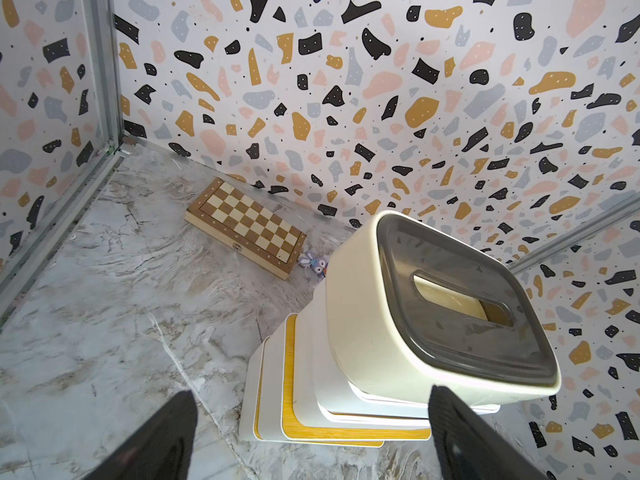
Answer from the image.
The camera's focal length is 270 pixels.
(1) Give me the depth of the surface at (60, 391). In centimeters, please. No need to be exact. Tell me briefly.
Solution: Roughly 34 cm from the viewpoint.
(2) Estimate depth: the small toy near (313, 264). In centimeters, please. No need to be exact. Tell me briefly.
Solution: Depth: 62 cm.
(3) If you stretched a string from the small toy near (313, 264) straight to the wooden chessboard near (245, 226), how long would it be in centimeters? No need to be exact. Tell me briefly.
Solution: About 17 cm.
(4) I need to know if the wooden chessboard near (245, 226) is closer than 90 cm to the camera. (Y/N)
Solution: Y.
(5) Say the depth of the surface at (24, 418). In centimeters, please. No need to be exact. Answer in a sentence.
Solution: The camera is 31 cm from the surface at (24, 418).
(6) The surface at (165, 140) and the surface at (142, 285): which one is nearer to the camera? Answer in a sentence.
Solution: Pretty sure it's the surface at (142, 285).
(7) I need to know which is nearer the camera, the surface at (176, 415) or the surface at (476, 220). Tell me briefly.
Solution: Going with the surface at (176, 415).
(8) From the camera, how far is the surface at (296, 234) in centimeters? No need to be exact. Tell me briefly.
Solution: About 63 cm.
